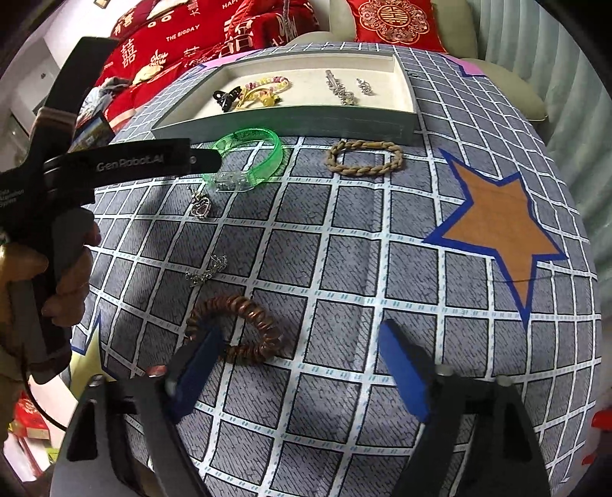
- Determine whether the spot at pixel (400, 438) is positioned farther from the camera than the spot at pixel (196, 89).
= No.
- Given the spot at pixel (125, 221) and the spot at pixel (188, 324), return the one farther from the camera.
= spot at pixel (125, 221)
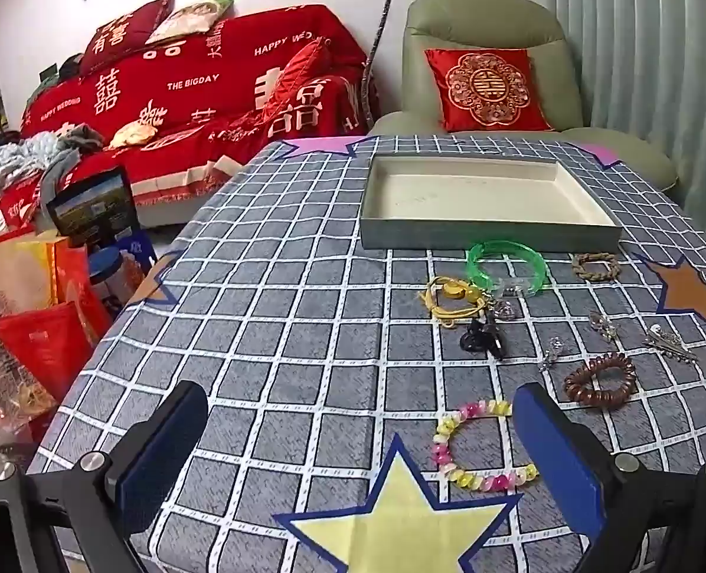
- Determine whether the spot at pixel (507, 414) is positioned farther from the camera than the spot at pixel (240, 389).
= No.
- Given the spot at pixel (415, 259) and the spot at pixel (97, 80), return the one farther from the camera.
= spot at pixel (97, 80)
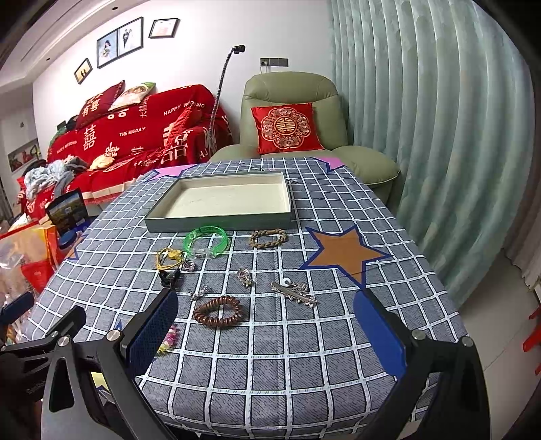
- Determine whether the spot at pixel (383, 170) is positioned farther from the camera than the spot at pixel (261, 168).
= Yes.
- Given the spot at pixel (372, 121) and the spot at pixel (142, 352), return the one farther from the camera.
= spot at pixel (372, 121)
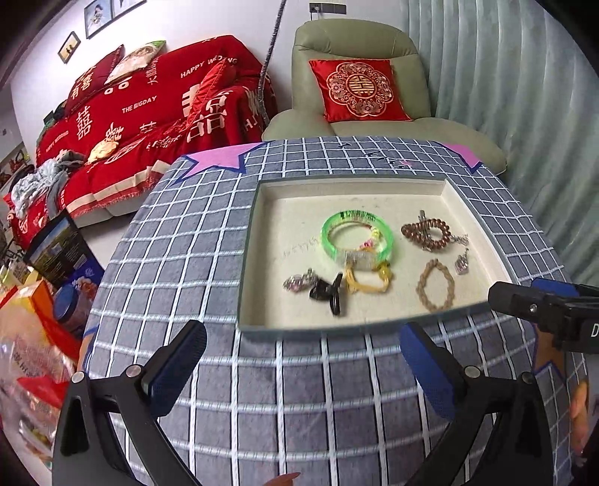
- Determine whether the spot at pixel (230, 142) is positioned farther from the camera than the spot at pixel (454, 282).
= Yes.
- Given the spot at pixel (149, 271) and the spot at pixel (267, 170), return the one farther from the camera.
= spot at pixel (267, 170)
